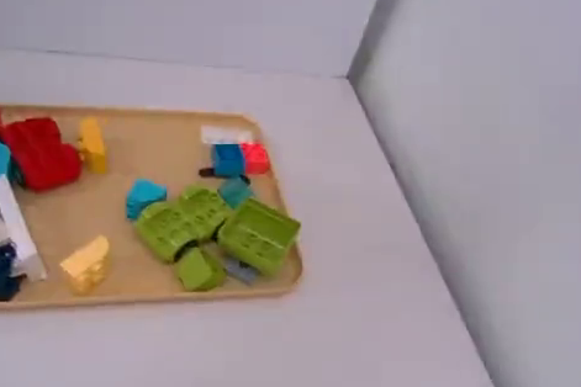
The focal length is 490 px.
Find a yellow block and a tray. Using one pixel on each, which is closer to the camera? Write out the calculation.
Yellow block: pixel (90, 141), depth ≈ 50.6 cm
Tray: pixel (153, 144), depth ≈ 56.7 cm
Comparison: 50.6 < 56.7
Answer: yellow block
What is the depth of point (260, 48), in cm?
69.7
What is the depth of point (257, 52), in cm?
70.1
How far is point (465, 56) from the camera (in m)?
0.541
